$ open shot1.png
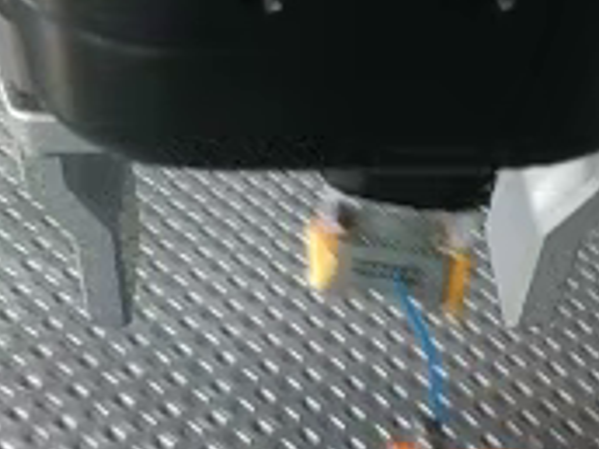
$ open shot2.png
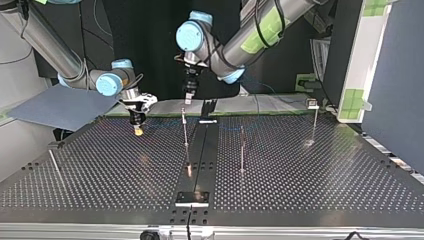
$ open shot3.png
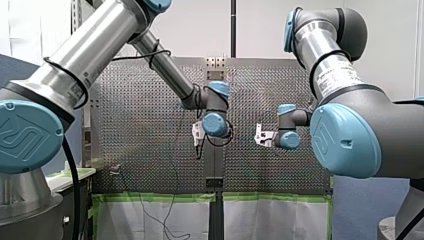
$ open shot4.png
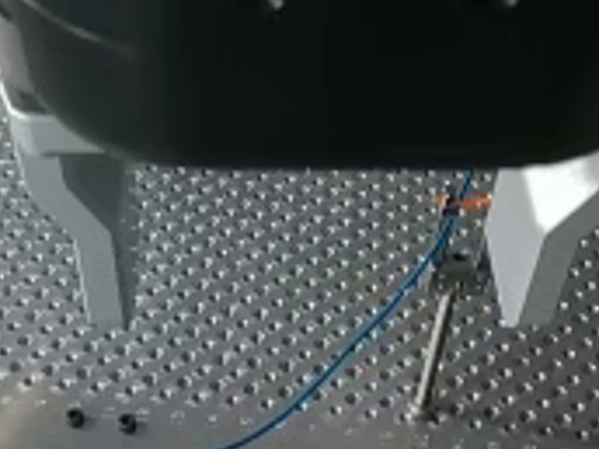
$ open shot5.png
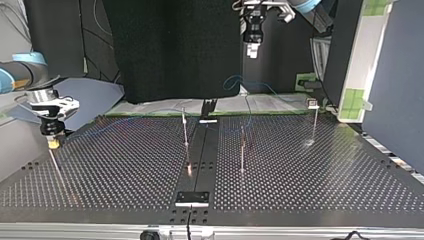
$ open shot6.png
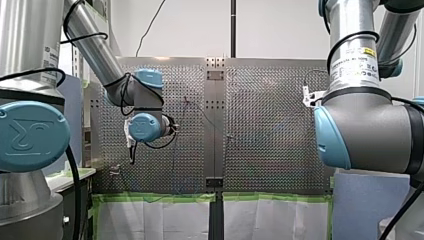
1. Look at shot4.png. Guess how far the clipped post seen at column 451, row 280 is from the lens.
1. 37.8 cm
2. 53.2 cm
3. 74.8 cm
2
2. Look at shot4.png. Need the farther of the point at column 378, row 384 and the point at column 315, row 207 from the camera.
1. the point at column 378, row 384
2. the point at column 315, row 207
2
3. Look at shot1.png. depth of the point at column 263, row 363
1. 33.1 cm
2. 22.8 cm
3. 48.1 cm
3
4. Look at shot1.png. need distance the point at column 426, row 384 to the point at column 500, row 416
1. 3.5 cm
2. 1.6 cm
1
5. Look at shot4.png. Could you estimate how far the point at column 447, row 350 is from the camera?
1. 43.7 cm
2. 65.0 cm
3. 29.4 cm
2
